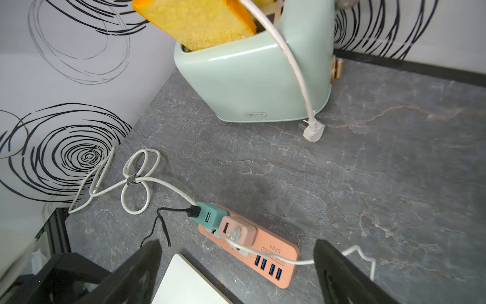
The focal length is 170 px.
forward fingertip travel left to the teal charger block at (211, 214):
11.3 centimetres
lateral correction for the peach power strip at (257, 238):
right
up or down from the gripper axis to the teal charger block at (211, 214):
down
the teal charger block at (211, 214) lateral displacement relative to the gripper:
3.9 centimetres to the left
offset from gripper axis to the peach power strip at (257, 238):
2.5 centimetres to the right / 12.6 centimetres down
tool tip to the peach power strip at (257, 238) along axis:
10.5 centimetres
